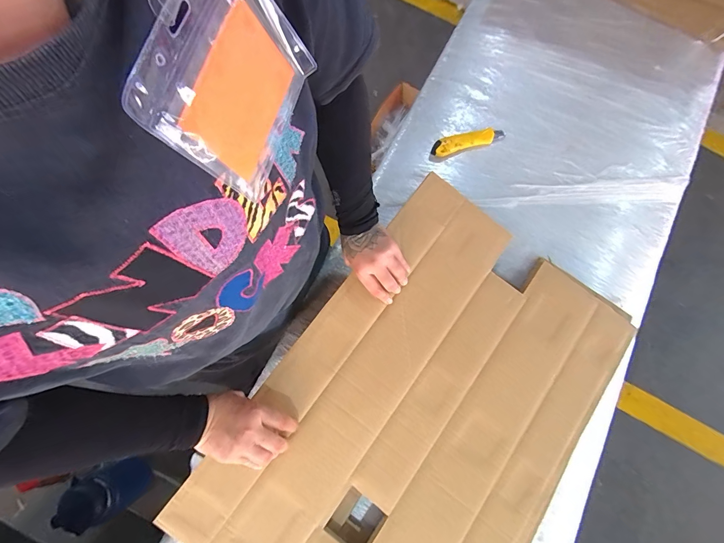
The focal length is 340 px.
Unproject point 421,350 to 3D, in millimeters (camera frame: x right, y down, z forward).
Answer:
(99, 130, 570)

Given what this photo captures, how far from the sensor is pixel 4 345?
171mm

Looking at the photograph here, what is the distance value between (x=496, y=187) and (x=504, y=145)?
104mm

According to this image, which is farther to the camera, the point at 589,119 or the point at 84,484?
the point at 84,484

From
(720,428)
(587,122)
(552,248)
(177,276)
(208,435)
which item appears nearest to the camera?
(177,276)

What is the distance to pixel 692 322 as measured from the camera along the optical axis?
4.478 feet

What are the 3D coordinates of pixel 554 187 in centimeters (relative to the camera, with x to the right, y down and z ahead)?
(38.6, -16.9, 69.3)

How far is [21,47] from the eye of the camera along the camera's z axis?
0.131 m

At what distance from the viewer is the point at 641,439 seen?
129.1 cm

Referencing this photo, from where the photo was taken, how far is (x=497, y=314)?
589 millimetres

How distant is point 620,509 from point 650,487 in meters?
0.136

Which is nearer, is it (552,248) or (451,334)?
(451,334)

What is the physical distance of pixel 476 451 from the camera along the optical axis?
54.0 centimetres

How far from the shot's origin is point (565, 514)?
588 mm

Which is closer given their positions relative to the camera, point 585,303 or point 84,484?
point 585,303

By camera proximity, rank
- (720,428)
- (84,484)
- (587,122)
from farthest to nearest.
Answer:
1. (720,428)
2. (84,484)
3. (587,122)

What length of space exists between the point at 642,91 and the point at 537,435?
2.499 ft

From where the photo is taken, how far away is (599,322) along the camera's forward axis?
0.591 m

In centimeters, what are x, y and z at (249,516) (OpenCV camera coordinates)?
(-16.1, 35.1, 49.4)

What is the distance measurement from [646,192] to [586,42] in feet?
1.283

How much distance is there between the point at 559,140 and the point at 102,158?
2.692ft

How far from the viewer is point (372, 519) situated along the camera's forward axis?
546 mm

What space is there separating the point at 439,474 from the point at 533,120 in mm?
713
